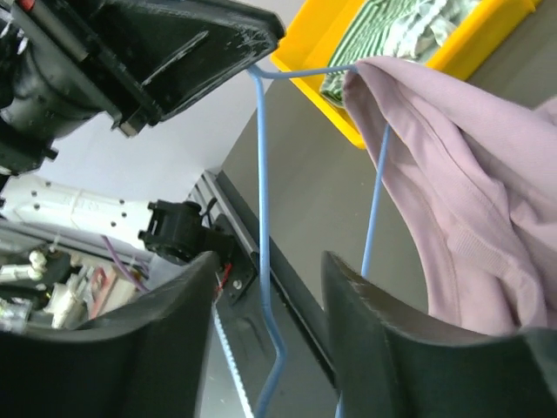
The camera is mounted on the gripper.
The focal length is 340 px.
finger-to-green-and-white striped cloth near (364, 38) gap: 0.44 m
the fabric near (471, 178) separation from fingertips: 0.19 m
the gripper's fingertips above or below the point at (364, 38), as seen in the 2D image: below
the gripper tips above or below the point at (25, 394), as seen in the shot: above
